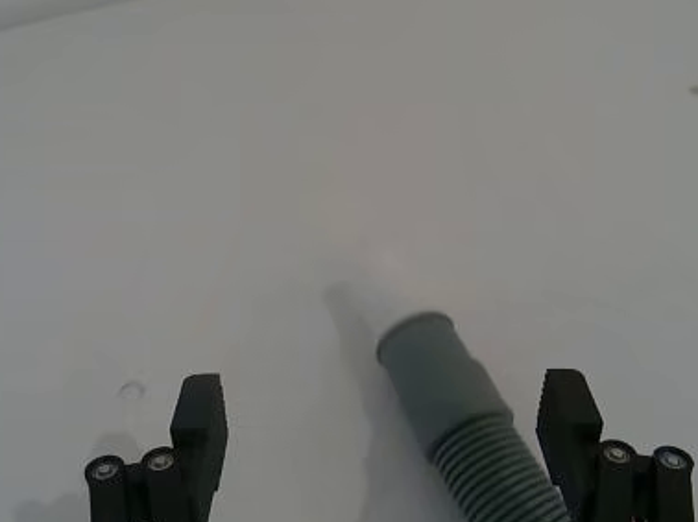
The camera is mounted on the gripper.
In the depth comparison of the spot at pixel (x=608, y=310) and the spot at pixel (x=517, y=93), the closer one is the spot at pixel (x=608, y=310).
The spot at pixel (x=52, y=423) sits twenty-one centimetres from the camera.
The distance from the camera to the spot at pixel (x=606, y=135) is thirty centimetres.
